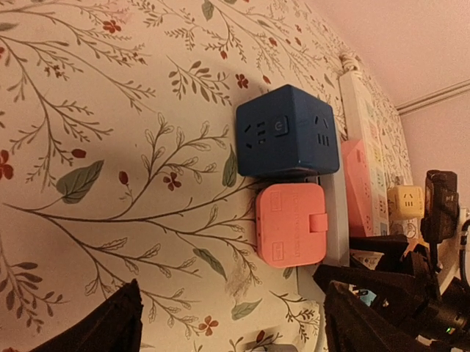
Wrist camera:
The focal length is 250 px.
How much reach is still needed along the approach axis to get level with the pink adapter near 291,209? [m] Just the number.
0.093
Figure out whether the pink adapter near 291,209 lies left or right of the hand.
right
